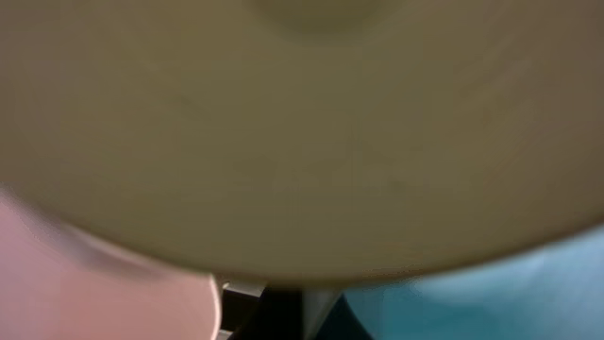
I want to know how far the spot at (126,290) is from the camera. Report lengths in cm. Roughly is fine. 14 centimetres.
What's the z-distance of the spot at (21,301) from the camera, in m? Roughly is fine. 0.13 metres.
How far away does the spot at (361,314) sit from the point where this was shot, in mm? 136 millimetres.
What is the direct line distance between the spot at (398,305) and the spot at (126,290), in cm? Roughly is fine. 13 centimetres.
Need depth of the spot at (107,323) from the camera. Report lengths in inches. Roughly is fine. 5 inches.
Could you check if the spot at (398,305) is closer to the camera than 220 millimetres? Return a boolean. True
